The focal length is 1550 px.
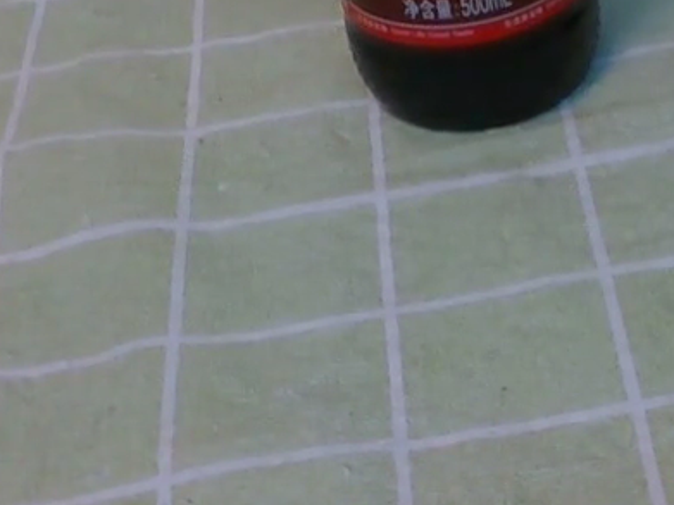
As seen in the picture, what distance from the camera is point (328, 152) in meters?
0.380

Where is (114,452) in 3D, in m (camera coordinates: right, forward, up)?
(-0.044, 0.319, -0.040)

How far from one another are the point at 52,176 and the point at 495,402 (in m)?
0.141

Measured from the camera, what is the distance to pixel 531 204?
35.1cm

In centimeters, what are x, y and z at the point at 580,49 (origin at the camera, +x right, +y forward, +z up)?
(5.8, 37.1, 4.9)

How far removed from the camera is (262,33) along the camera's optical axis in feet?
1.395

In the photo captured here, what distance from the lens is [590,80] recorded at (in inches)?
15.02

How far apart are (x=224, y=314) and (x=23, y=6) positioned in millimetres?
157

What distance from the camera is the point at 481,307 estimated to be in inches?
12.98

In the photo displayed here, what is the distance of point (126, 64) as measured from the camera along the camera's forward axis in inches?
16.77

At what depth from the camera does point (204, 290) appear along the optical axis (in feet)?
1.151

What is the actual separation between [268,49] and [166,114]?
3.4 centimetres

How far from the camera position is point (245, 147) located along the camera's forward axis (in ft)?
1.277

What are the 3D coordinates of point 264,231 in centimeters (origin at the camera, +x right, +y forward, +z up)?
(-1.7, 36.2, 0.5)

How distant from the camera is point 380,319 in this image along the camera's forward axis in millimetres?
333

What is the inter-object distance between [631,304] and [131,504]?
0.357 ft
